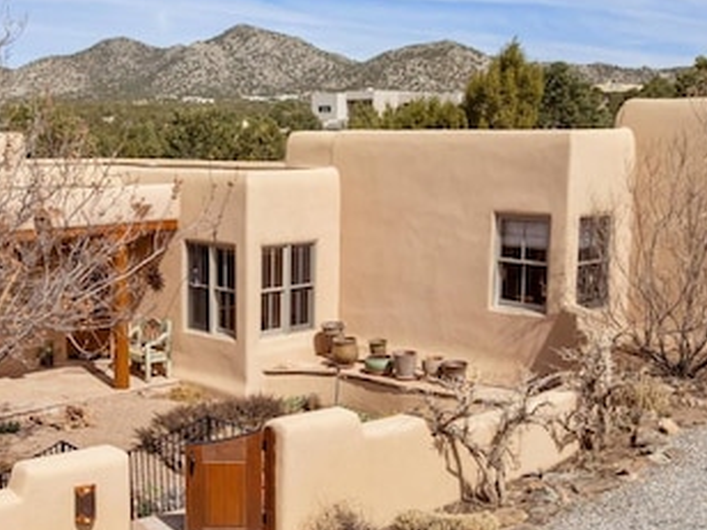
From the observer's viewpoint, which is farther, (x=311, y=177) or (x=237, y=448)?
(x=311, y=177)

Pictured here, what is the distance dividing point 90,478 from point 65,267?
3.69 meters

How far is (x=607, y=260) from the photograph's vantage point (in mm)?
17798

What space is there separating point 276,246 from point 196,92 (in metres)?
58.1

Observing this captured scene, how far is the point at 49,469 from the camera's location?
8574 mm

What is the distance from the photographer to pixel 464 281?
18.0 metres

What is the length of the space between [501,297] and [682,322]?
2.79 meters

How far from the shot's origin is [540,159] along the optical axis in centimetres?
1711

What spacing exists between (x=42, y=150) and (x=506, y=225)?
7537mm

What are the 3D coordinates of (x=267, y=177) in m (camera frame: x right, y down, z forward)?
(-1.41, -1.41, 17.37)

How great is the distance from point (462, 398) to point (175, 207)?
7621 millimetres

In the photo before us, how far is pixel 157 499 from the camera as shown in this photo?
39.8 ft

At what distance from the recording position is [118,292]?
17.2m

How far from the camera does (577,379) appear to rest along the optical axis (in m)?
14.0

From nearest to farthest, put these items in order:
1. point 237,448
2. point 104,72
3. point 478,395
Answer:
point 237,448, point 478,395, point 104,72

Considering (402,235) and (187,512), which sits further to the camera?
(402,235)

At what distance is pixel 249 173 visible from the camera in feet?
56.8

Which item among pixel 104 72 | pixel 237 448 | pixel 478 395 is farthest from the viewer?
pixel 104 72

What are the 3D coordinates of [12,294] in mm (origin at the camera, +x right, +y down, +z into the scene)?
(-3908, 339, 11952)

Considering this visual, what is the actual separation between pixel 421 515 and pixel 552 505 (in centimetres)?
154

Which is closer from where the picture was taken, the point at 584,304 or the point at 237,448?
the point at 237,448

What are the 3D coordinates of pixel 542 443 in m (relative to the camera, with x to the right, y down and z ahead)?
(2.29, 2.20, 13.35)

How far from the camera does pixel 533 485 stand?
1259 centimetres
